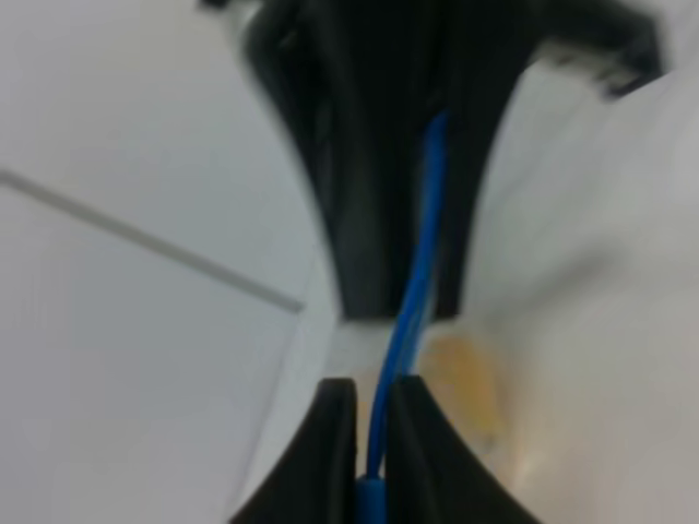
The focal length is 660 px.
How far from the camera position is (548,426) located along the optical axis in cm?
28.5

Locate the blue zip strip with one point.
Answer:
[410, 317]

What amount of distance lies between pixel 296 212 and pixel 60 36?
214 mm

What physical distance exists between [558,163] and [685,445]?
0.175 meters

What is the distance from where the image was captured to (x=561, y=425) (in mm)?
279

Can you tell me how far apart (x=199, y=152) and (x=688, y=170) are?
353 mm

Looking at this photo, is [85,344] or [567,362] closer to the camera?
[567,362]

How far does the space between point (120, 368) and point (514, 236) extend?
1.054ft

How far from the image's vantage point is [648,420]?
246mm

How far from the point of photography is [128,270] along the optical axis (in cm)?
51.0

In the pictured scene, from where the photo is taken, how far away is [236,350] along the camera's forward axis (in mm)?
539

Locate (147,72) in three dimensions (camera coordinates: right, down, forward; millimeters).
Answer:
(-150, -139, 501)

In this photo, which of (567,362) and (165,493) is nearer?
(567,362)

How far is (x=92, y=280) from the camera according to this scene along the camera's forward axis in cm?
50.4

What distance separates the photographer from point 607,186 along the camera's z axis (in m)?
0.319

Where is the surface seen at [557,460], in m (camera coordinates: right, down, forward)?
(0.085, 0.082, 0.272)

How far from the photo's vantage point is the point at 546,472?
27.4 cm

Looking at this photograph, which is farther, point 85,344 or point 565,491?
point 85,344
